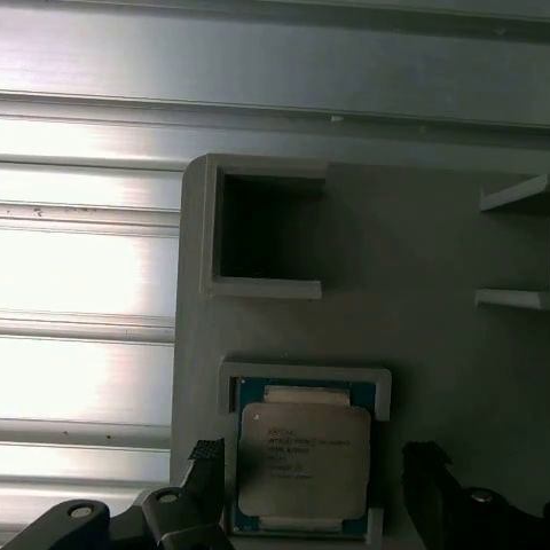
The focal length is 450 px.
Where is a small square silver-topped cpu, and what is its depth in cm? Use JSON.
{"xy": [305, 452], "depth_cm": 14.8}
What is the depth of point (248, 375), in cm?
15.0
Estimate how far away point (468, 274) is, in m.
0.16
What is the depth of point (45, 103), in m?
0.16
